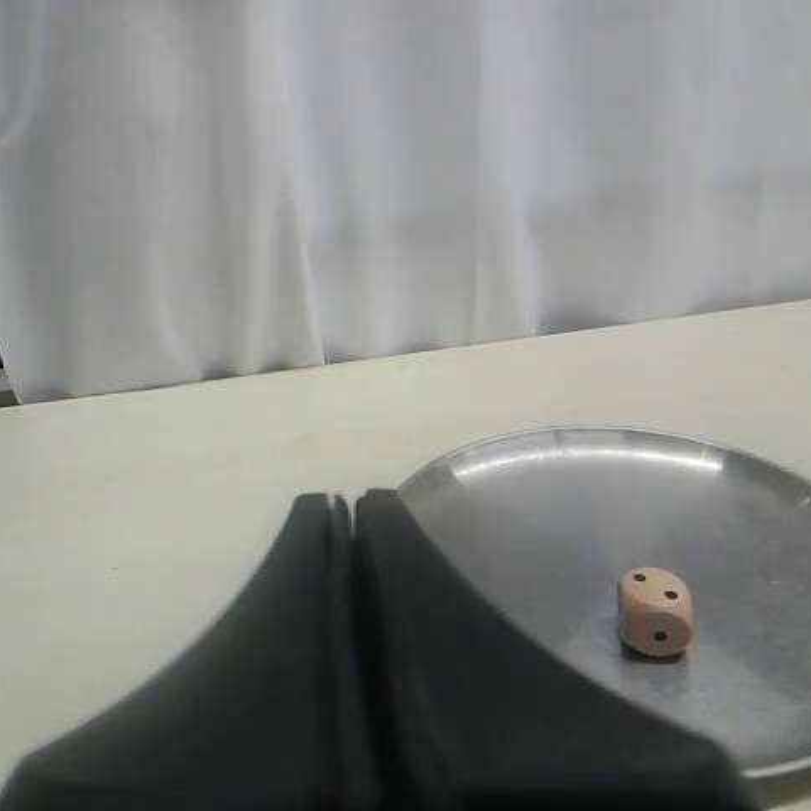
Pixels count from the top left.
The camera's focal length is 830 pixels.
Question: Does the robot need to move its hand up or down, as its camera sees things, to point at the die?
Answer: Down

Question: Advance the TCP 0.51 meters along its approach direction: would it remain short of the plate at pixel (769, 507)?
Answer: No

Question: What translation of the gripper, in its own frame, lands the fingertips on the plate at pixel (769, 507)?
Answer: Right: 0.234 meters, down: 0.165 meters and forward: 0.309 meters

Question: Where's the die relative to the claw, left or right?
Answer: Right

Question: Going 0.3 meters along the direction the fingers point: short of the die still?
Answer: No

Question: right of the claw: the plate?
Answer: Yes

